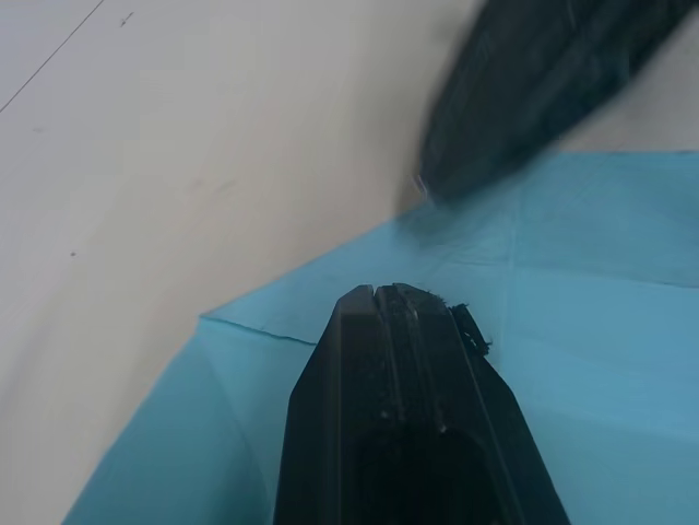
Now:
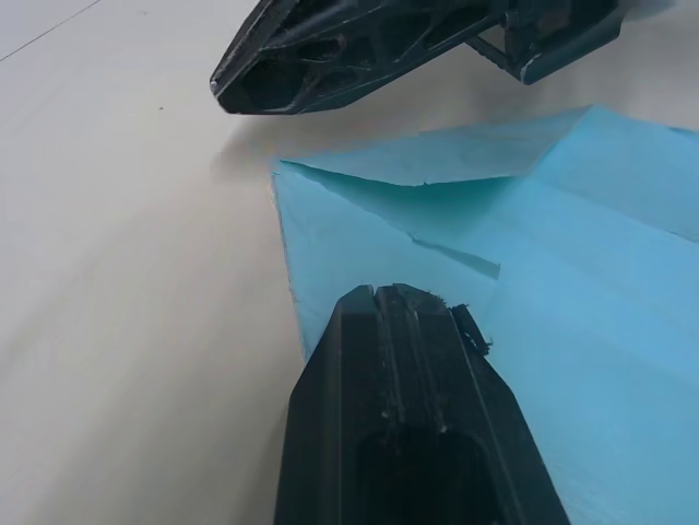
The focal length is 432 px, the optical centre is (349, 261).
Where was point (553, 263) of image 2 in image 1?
[547, 334]
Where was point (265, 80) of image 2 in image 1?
moved
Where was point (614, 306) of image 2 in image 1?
[633, 378]
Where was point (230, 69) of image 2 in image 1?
moved
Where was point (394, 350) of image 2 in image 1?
on the gripper
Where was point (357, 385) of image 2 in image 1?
on the gripper
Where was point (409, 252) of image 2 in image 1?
hidden
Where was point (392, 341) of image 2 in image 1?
on the gripper
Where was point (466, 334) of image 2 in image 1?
on the gripper
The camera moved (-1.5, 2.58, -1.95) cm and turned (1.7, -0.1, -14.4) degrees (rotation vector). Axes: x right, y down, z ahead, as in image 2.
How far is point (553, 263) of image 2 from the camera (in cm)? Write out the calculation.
In image 1: (547, 334)
Lens distortion: small
Without the rotation = (547, 334) rotated by (-1.7, 0.1, 14.4) degrees = (523, 395)
Shift in y = 395 - 263 = 132 px
Pixels from centre = 395 - 261 = 134 px
Depth = (focal length * move down - pixels from centre * move ahead) / shift = (432 * 2.58 - 134 * (-1.95)) / 132 = (1114.56 - (-261.3)) / 132 = 1375.86 / 132 = 10.4 cm
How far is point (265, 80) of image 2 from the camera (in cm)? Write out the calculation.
In image 1: it moved, so can't triangulate
Estimated depth: about 9.7 cm
